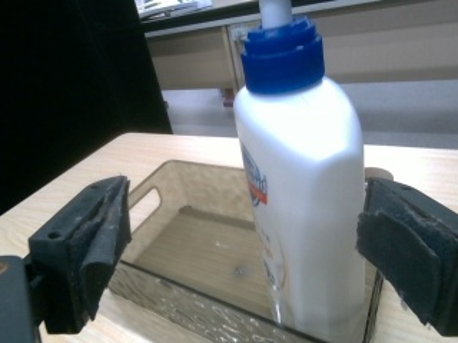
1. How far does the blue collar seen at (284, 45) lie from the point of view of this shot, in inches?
Around 4.9 in
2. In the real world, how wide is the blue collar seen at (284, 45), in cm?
Around 3.4 cm
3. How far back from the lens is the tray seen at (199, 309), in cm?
Around 23.5 cm
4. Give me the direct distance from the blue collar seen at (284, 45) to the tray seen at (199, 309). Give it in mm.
Around 195 mm
